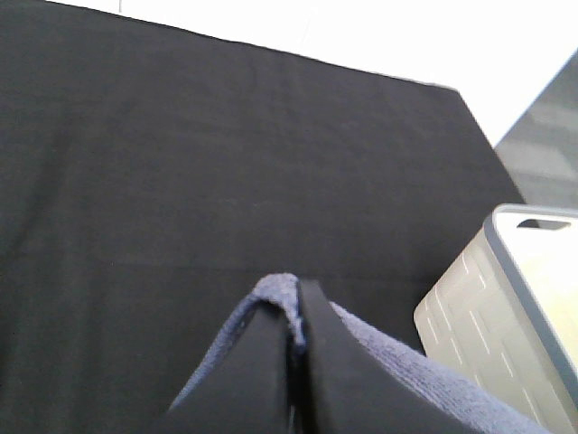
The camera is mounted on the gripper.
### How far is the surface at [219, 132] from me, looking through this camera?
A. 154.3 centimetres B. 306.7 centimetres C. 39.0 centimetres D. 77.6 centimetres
D

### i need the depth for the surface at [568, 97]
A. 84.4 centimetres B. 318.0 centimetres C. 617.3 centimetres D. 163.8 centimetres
B

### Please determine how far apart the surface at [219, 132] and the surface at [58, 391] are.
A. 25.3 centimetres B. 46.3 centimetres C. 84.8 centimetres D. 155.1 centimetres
B

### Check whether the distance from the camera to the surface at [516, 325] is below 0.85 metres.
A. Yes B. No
A

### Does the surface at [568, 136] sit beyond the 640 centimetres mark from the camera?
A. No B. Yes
A

